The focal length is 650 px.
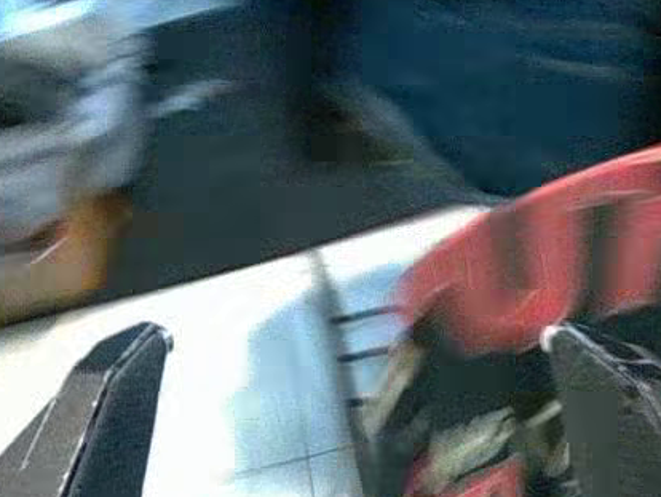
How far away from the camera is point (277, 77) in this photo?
0.81m

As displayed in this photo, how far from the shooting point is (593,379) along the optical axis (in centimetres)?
9.6

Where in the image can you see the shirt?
(519,409)

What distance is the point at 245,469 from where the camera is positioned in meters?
1.04

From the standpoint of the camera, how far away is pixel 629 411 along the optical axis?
0.09 metres

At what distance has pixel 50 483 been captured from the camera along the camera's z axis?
0.07 metres

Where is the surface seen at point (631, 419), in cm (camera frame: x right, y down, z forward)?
(3.9, 2.2, 8.4)

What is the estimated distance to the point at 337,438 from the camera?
3.445ft

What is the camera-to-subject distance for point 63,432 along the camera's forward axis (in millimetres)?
76

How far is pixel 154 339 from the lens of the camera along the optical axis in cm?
10.4
